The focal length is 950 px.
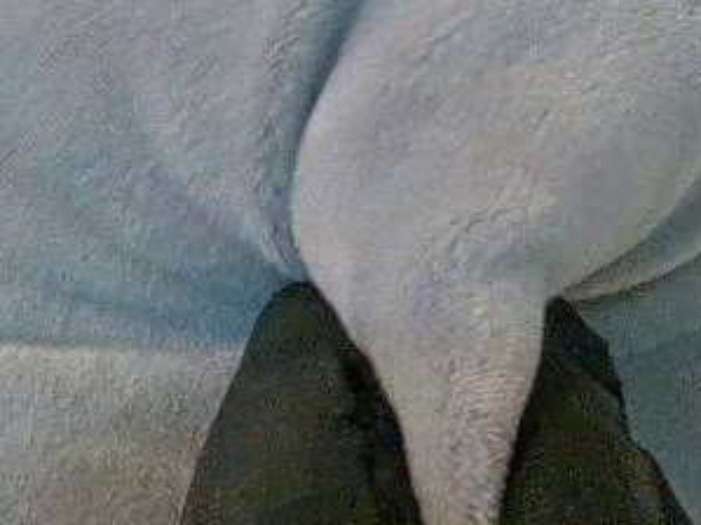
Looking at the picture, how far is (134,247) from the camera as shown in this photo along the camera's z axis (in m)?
0.092

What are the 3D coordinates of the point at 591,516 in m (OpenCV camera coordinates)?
(0.016, 0.017, 0.063)

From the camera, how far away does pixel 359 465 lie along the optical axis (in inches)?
2.50

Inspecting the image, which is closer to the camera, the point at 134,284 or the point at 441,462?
the point at 441,462

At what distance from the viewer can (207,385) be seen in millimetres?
92

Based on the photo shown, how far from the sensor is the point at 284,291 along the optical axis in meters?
0.087

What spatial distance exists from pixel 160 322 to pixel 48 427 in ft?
0.047

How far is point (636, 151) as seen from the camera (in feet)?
0.239

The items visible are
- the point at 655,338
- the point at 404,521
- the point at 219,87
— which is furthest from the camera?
the point at 655,338

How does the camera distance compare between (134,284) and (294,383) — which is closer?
(294,383)

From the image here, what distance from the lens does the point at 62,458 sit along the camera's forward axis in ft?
0.288

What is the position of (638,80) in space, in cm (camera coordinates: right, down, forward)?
(2.2, -1.4, 7.2)

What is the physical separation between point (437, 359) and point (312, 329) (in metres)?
0.013

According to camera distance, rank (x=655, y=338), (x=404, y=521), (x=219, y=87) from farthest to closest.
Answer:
(x=655, y=338) > (x=219, y=87) > (x=404, y=521)

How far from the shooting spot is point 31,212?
0.313 ft

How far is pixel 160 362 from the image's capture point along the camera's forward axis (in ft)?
0.305

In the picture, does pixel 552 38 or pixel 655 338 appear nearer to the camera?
pixel 552 38

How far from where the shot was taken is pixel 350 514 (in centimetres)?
6.1

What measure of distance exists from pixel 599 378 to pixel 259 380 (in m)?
0.026

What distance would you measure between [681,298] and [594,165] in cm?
3.8

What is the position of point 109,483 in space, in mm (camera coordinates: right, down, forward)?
(-22, 20, 87)
